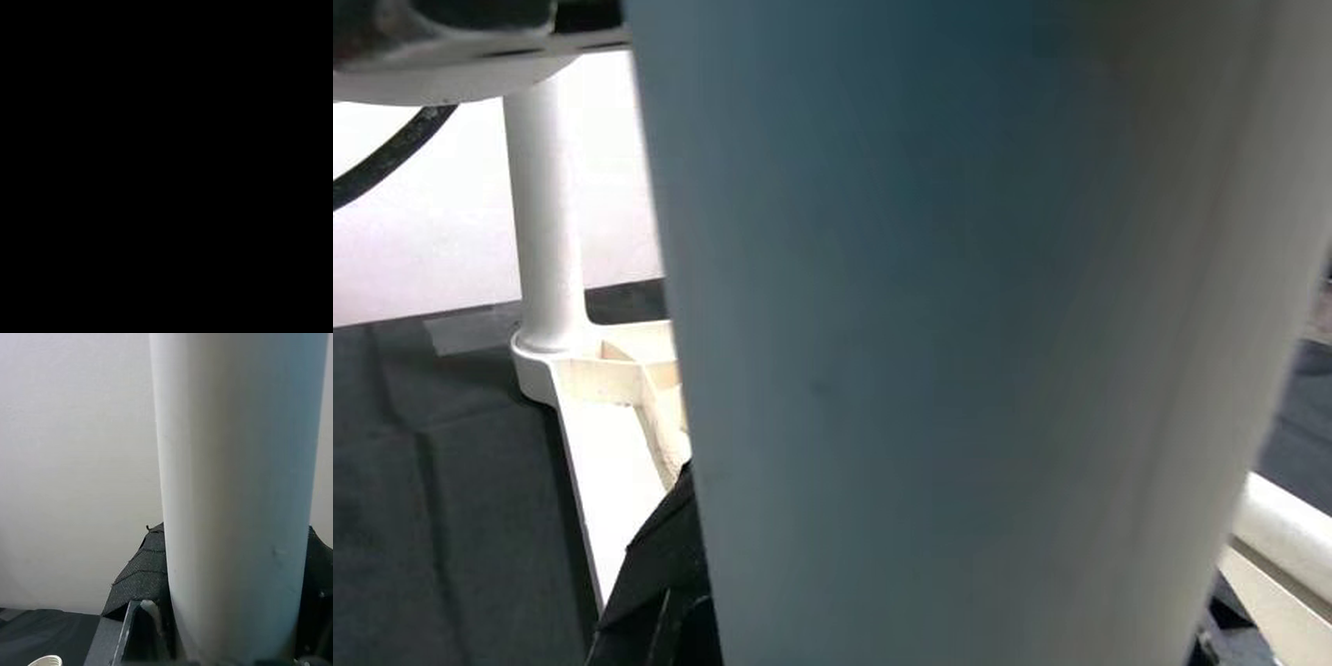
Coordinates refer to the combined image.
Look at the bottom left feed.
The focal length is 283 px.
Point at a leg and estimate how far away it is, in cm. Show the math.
Position in the image: (236, 492)
Opposite edges: (161, 498), (311, 498)
Apparent span = 311 - 161 = 150 px
True span ≈ 3.3 cm
Depth = focal length · true span / apparent span = 283 · 3.3 / 150 = 6.2 cm
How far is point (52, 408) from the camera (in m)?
0.54
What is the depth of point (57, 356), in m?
0.50
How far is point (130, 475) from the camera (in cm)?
54.4
